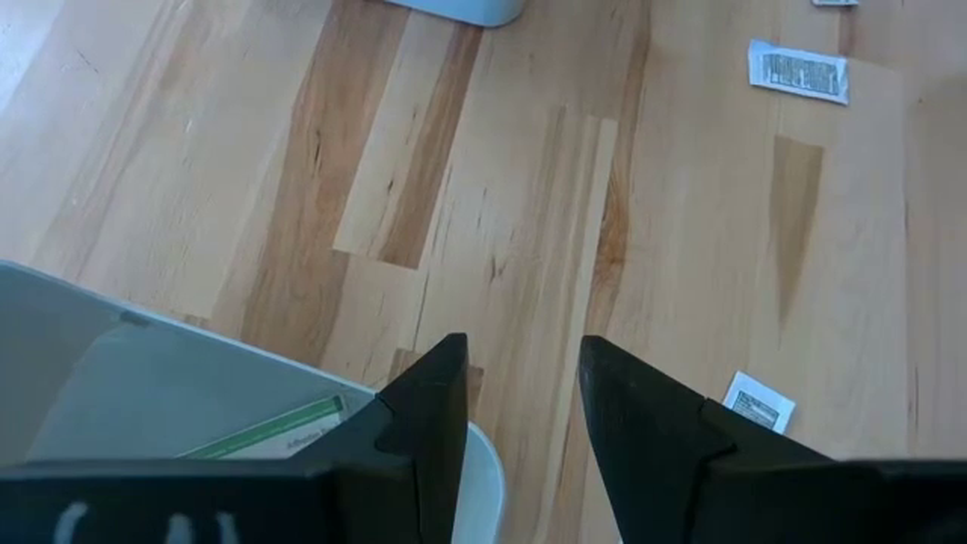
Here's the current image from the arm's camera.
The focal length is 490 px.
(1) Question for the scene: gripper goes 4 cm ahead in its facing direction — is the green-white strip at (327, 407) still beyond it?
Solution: yes
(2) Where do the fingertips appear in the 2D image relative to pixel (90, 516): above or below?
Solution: above
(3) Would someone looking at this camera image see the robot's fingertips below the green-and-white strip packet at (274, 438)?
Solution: no
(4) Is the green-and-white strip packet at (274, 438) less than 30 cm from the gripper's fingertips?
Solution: yes
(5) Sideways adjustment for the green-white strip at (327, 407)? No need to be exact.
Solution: 8 cm to the left
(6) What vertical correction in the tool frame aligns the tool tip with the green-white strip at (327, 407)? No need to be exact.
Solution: 8 cm down
